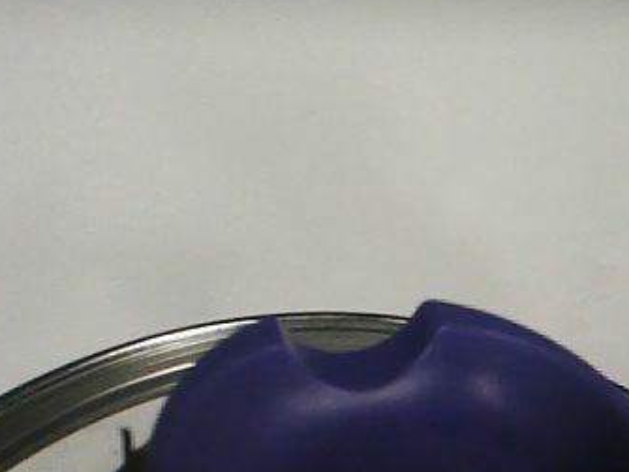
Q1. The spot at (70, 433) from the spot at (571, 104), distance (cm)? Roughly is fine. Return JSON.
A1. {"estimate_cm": 30}

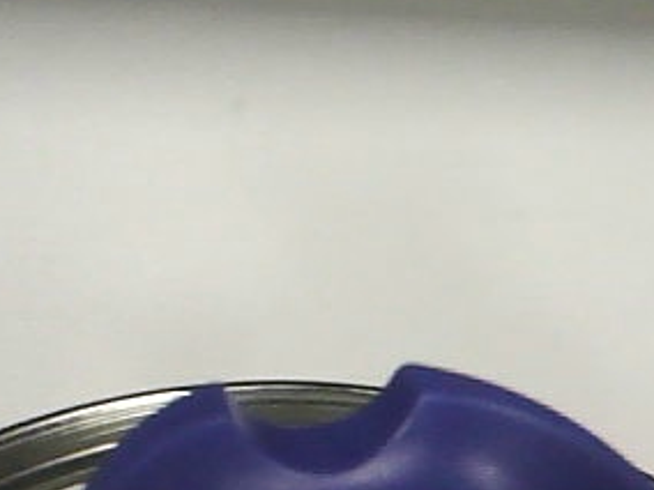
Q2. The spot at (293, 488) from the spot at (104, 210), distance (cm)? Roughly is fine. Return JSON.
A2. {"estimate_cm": 26}

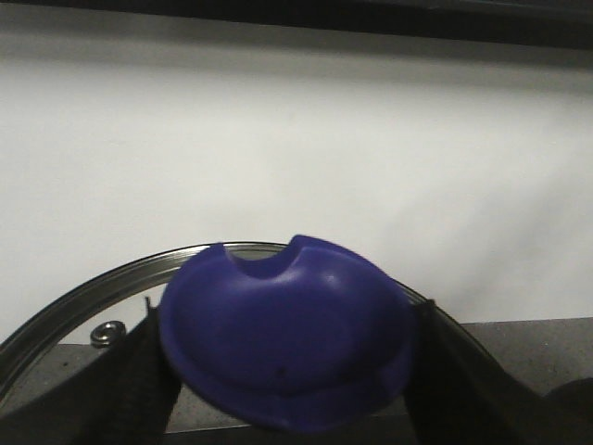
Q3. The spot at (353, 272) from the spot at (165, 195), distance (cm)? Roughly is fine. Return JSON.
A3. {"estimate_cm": 27}

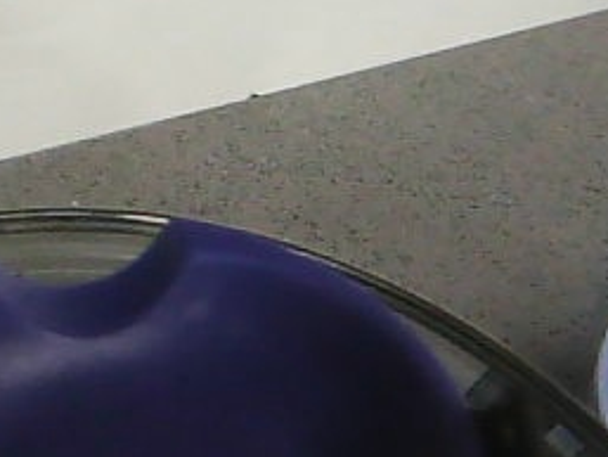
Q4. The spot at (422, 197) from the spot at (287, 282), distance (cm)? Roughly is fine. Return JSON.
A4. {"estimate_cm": 36}

